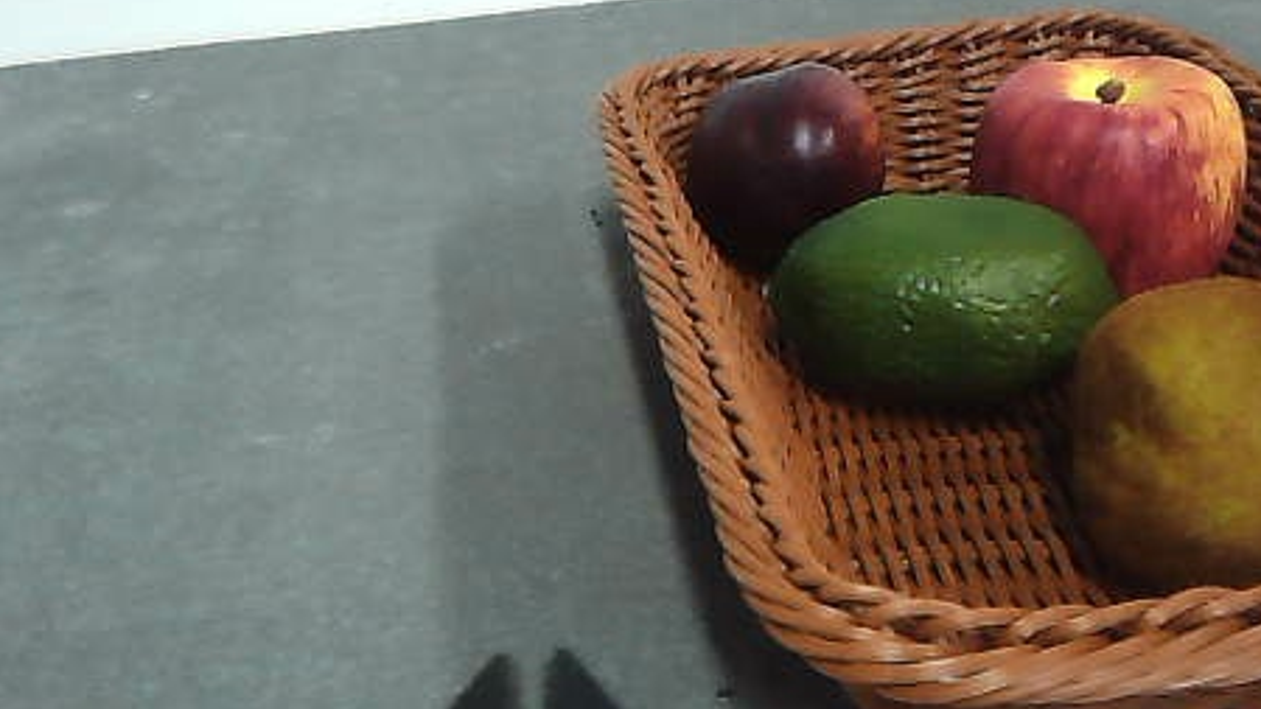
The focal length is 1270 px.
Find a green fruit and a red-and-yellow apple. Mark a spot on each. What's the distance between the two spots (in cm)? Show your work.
Green fruit: pixel (940, 298), depth: about 30.7 cm
Red-and-yellow apple: pixel (1125, 144), depth: about 32.9 cm
Difference in the image plane: about 6.8 cm
Depth difference = 32.9 - 30.7 = 2.2 cm
Straight-line distance = sqrt(difference in the image plane^2 + depth difference^2) = sqrt(6.8^2 + 2.2^2) = 7.1 cm
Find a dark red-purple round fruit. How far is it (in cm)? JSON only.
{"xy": [783, 152], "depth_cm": 37.7}
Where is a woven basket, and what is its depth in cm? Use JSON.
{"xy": [909, 550], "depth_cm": 29.3}
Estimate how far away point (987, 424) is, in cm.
32.9
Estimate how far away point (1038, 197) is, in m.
0.339
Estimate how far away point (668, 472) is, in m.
0.344
